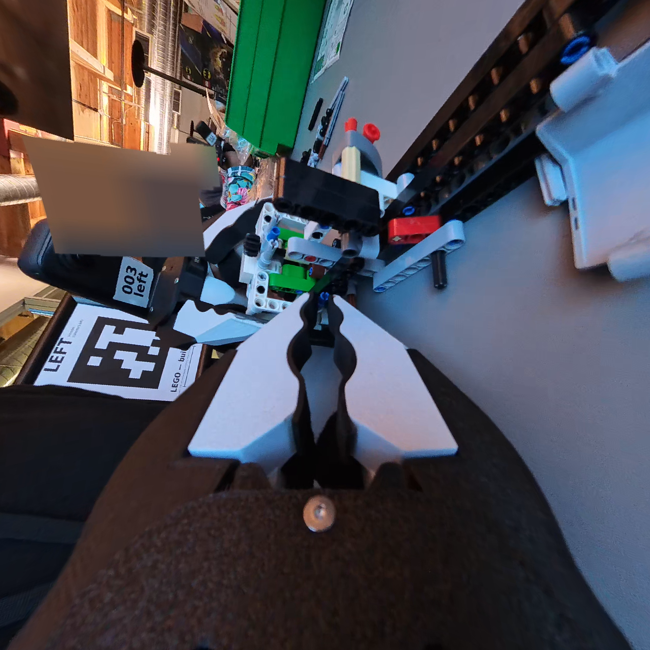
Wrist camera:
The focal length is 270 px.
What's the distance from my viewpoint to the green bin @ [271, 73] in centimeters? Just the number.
37.3
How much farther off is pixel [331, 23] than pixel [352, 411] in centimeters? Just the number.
24.8
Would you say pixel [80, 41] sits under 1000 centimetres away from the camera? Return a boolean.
True
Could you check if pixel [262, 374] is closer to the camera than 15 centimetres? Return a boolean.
True
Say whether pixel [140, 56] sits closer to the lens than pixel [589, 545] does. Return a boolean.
False
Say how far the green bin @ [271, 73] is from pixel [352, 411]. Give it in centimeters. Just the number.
48.0
